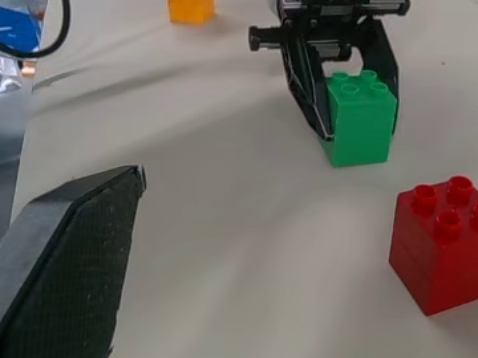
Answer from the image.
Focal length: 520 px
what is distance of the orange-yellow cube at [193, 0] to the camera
Looks like 17.3 inches.
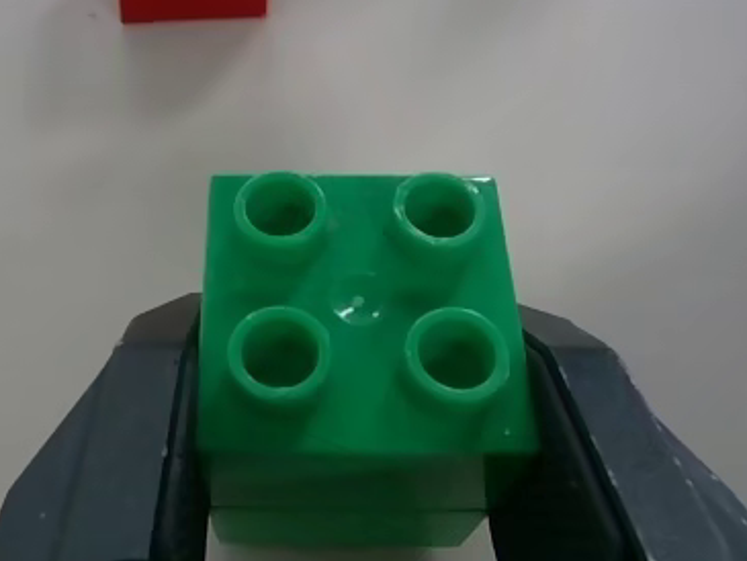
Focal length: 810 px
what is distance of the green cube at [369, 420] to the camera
Looks like 2.8 inches.
